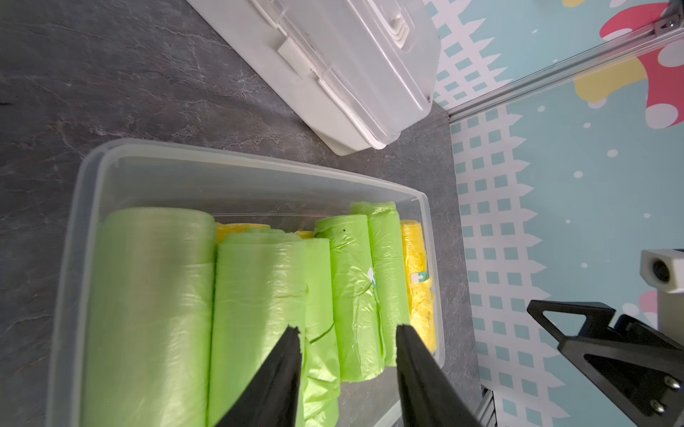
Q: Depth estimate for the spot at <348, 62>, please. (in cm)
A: 21.3cm.
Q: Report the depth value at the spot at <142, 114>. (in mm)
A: 182mm.
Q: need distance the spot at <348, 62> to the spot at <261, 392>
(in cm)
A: 22.6cm.
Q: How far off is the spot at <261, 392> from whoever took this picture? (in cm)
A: 6.3cm.
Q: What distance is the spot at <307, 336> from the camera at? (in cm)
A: 15.4cm.
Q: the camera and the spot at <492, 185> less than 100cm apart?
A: Yes.
